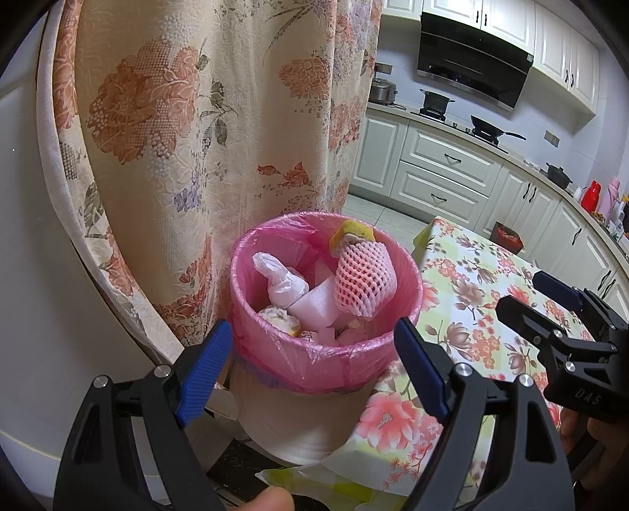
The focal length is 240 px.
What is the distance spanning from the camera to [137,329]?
14.3cm

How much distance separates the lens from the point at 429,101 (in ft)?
4.580

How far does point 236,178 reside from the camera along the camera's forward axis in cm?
28.3

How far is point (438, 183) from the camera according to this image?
1.533 meters

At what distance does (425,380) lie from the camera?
7.7 centimetres

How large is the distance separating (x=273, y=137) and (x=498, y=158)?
5.533 feet

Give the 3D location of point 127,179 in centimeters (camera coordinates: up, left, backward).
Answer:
(5.8, 13.5, -13.1)

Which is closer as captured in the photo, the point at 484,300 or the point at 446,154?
the point at 484,300

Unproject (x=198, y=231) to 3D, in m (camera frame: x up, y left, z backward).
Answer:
(0.026, 0.109, -0.213)

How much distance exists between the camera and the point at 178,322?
0.703 feet

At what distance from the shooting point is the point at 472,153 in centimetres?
128.7

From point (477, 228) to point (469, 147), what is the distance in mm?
620

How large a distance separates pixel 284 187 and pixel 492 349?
42.5 cm

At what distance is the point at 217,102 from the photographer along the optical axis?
19.8 centimetres

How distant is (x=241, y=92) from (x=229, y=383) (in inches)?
15.63

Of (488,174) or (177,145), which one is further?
(488,174)

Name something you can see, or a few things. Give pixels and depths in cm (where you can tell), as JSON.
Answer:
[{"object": "pink liner", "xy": [275, 354], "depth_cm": 20.6}, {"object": "yellow peel", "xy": [354, 230], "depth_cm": 33.5}, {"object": "pink foam fruit net", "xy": [364, 277]}, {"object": "white wall panel", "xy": [32, 295]}, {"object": "floral curtain", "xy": [189, 138], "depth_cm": 15.9}, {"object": "white crumpled bag", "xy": [281, 281], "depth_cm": 35.2}]

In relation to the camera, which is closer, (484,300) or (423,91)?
(484,300)
